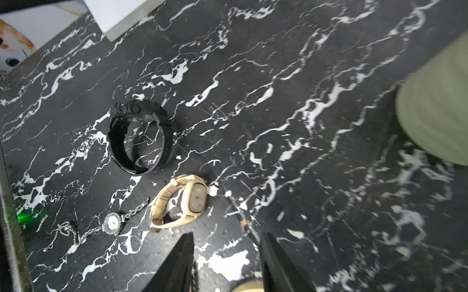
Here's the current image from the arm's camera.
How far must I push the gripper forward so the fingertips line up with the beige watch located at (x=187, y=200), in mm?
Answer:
57
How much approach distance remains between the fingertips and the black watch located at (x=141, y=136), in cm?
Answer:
14.2
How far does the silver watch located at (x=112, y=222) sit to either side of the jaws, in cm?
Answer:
left: 14.2
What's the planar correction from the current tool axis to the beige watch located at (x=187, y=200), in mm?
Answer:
left: 44 / down: 24
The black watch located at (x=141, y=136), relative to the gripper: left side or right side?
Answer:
left
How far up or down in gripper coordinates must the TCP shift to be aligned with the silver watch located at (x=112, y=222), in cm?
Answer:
down: 7.3
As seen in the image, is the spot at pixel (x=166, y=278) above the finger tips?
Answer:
no
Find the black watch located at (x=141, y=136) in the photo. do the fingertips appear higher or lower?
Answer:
lower
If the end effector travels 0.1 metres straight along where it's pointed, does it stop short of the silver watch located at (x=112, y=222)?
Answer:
no
